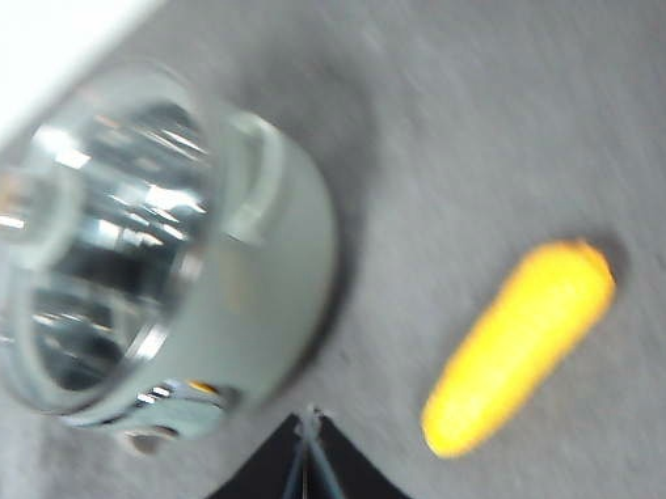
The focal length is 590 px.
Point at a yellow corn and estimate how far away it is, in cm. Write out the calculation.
Location: (557, 294)
Edge pixels: (426, 439), (596, 249)
Span in pixels = √((596 − 426)² + (439 − 249)²) = 255 px
Actual span ≈ 13.7 cm
Depth = focal length × actual span ÷ span in pixels = 590 × 13.7 ÷ 255 = 31.7 cm
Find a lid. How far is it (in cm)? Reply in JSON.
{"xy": [100, 216], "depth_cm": 45.2}
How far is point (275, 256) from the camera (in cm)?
36.2
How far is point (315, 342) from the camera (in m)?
0.430
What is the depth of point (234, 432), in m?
0.463
